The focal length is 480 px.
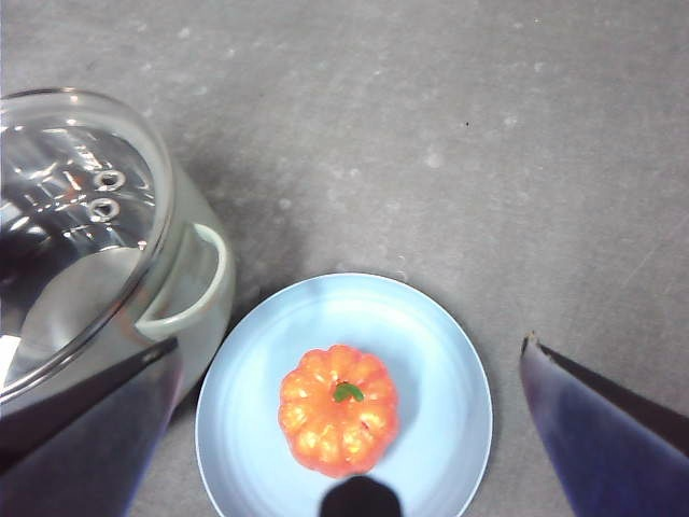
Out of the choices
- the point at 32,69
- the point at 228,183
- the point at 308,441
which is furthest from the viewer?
the point at 32,69

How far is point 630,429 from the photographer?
0.09 m

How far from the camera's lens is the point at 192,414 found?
0.36m

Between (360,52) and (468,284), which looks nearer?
(468,284)

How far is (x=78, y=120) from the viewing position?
0.34 meters

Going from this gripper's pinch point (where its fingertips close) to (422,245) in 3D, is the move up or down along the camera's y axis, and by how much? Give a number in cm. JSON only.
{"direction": "up", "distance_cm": 3.6}

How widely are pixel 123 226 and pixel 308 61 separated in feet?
0.92

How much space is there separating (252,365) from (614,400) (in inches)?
12.02

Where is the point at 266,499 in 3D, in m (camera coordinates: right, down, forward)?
(-0.058, 0.161, 0.324)

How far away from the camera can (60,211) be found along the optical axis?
38.6 cm

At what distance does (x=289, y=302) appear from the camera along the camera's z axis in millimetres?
378

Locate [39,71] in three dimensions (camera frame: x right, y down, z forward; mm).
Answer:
(-383, -226, 592)

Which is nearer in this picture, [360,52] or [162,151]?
[162,151]

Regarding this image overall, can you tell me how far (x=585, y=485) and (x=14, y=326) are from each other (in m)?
0.43

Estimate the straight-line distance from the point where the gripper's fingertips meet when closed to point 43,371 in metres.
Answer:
0.18

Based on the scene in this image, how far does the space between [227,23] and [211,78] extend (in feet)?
0.33

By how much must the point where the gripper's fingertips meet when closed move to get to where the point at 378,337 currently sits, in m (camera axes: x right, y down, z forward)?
(0.019, 0.036, 0.238)

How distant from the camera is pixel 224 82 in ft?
1.79

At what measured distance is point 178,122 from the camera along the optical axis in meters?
0.52

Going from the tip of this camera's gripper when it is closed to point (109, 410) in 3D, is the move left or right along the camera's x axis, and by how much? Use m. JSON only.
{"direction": "left", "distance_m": 0.047}

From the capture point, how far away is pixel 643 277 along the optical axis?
1.231 ft

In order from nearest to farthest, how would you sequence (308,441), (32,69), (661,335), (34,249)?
(308,441) < (661,335) < (34,249) < (32,69)

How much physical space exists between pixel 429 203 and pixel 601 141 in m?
0.17

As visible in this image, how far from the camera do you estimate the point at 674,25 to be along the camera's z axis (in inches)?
20.20

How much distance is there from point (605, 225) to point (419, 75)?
0.24m

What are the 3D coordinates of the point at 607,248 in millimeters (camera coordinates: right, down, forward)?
(204, -7, 391)

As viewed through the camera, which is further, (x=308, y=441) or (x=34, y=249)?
(x=34, y=249)
